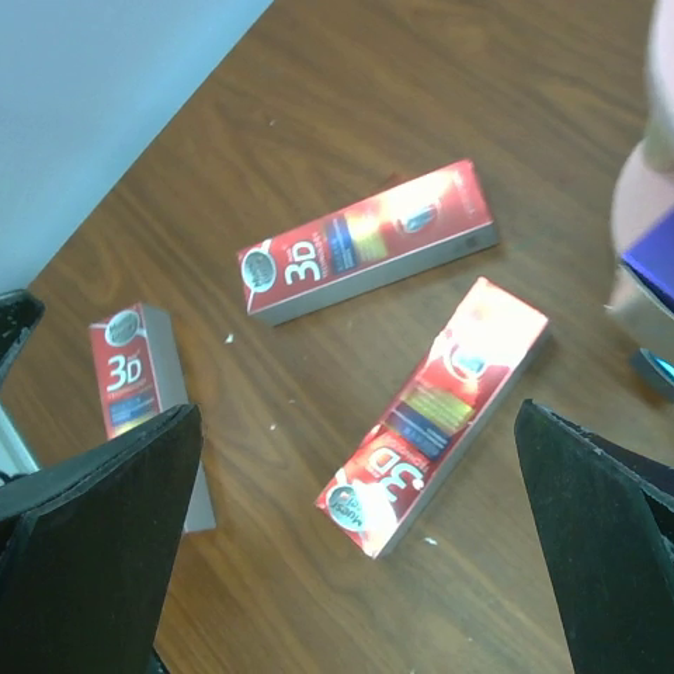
Prompt: sideways move needed to align with the red carton seen at [405, 457]?
Response: Right: 3.0cm.

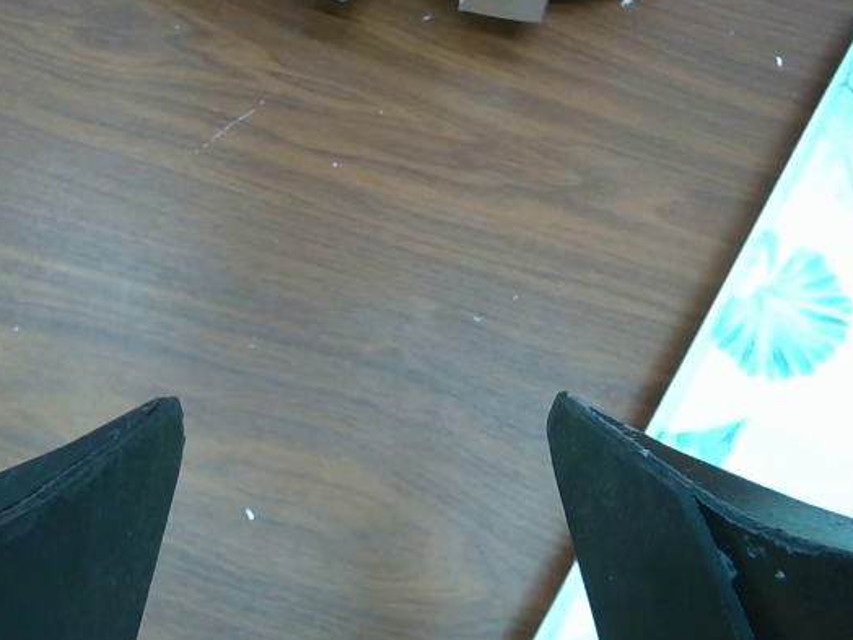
Prompt: sideways move needed to align with the floral tray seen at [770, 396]?
Response: Right: 18.5cm.

